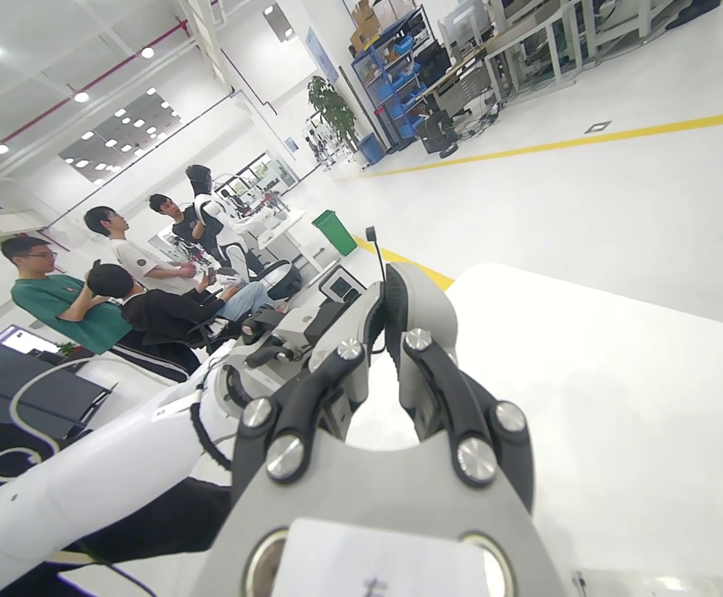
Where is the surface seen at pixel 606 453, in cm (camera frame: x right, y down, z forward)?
(21.5, 16.8, 24.2)

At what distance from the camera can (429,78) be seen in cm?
381.6

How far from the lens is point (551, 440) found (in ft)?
0.889

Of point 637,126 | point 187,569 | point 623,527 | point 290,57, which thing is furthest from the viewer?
point 290,57

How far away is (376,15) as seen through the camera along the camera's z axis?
3894 millimetres

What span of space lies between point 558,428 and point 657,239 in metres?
1.286

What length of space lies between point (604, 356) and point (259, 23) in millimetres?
7397

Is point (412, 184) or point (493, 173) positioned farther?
point (412, 184)

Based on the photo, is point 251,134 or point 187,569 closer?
point 187,569

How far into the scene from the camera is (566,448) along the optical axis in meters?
0.260

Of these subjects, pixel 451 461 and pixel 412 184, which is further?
pixel 412 184

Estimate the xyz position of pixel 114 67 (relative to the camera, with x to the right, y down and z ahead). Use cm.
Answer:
(-469.9, -369.5, 436.1)

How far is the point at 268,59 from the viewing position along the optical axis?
517.3 centimetres

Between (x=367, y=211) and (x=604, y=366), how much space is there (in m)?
3.347

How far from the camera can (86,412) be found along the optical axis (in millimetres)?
3734

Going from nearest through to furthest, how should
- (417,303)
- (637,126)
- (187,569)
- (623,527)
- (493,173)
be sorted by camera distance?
(417,303)
(623,527)
(187,569)
(637,126)
(493,173)

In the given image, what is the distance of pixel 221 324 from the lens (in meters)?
2.103

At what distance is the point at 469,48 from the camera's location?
3.216 metres

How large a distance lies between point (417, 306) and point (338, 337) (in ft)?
0.108

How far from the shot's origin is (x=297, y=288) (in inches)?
109.81

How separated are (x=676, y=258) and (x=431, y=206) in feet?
5.822

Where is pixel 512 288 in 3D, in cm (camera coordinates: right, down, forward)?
(22.6, 1.6, 43.9)

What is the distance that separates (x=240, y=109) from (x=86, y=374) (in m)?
5.593
